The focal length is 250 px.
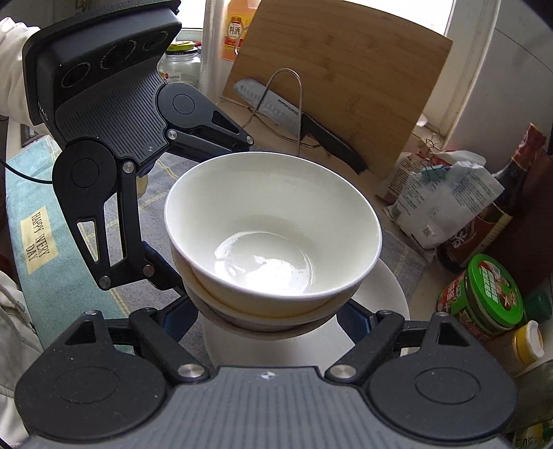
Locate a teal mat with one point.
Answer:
(35, 235)

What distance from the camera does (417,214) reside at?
0.309m

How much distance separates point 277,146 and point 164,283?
35.7 centimetres

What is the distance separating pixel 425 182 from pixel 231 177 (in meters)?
0.283

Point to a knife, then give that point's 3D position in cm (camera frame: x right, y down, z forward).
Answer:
(293, 117), at (4.1, -18.9, 37.6)

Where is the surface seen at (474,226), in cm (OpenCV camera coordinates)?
(26.6, -1.3, 25.2)

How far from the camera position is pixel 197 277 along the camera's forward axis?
0.304 ft

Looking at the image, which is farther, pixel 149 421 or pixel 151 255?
pixel 151 255

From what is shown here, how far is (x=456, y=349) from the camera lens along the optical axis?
0.182ft

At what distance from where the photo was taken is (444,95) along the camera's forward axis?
1.123 feet

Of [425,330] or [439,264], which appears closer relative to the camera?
[425,330]

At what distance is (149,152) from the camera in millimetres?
141

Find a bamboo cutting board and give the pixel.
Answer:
[339, 86]

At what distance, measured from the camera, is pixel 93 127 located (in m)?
0.117

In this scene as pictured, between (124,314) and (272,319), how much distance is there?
189mm

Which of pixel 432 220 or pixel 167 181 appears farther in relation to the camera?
pixel 167 181

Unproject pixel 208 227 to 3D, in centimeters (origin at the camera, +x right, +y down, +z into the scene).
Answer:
(-3.2, -0.5, 13.7)

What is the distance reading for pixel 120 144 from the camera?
0.129 meters

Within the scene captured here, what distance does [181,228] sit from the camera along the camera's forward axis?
0.115 meters
